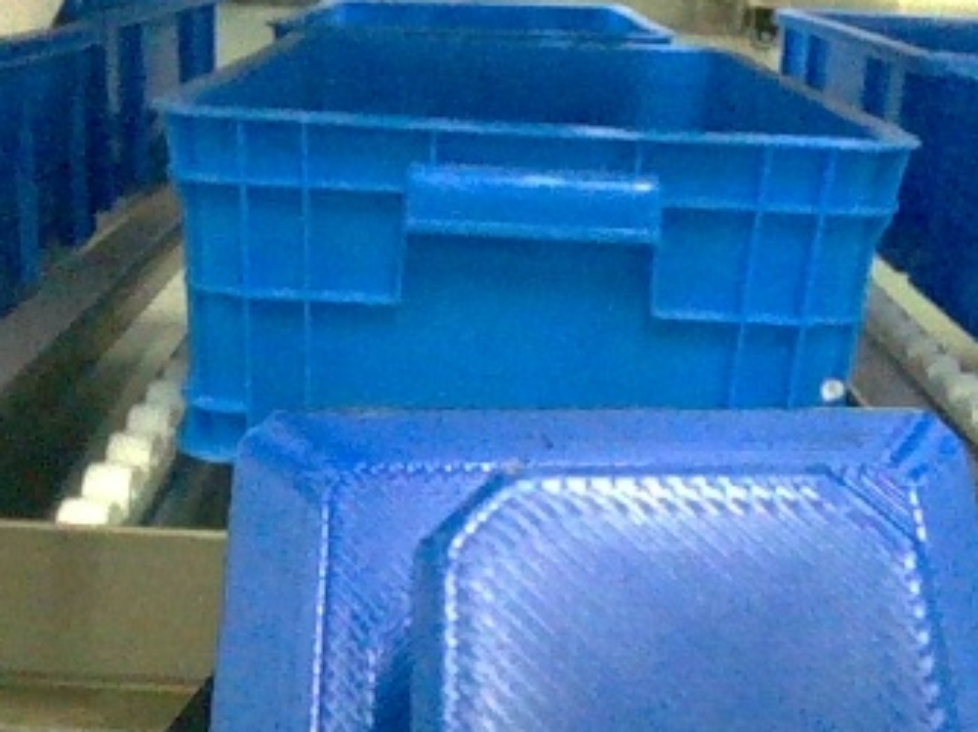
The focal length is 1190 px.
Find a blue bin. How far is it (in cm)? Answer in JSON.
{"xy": [437, 218], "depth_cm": 47.1}
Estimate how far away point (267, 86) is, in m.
0.684
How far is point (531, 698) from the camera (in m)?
0.060
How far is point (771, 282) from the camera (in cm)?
49.6
